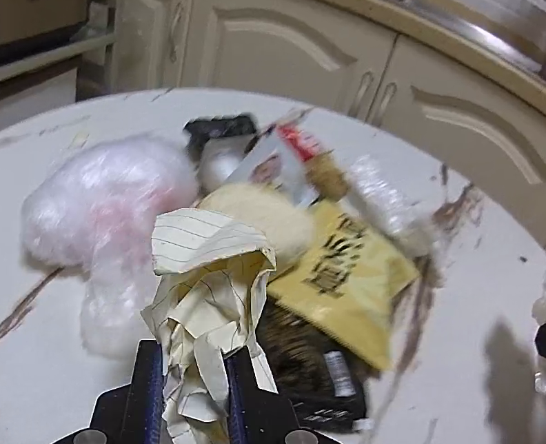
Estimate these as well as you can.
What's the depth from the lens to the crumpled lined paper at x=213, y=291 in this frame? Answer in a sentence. It's roughly 13.4cm from the lens.
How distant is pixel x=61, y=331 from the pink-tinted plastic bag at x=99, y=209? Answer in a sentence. My estimate is 7.6cm.
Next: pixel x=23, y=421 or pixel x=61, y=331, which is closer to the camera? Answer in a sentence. Pixel x=23, y=421 is closest.
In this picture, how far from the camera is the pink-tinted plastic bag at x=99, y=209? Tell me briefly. Roughly 24.8cm.
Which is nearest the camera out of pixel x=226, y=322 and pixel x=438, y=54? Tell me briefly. Closer: pixel x=226, y=322
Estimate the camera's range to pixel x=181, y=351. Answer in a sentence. It's roughly 12.6cm from the lens.
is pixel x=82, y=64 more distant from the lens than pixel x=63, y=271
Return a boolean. True
